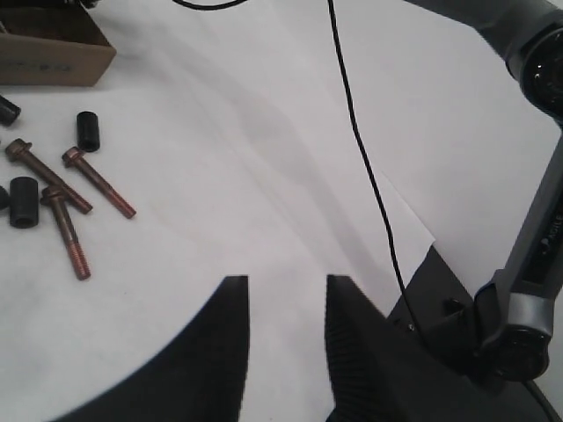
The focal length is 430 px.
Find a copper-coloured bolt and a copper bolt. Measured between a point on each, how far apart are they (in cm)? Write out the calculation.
Copper-coloured bolt: pixel (54, 193), depth ~ 32.5 cm
Copper bolt: pixel (18, 151), depth ~ 32.5 cm
Gap across the image ~ 4.1 cm
Depth gap = 32.5 - 32.5 = 0.0 cm
Total distance = sqrt(gap across the image**2 + depth gap**2) = sqrt(4.1**2 + 0.0**2) = 4.1 cm
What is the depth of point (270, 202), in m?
0.532
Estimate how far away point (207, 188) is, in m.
0.466
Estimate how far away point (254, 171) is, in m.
0.545
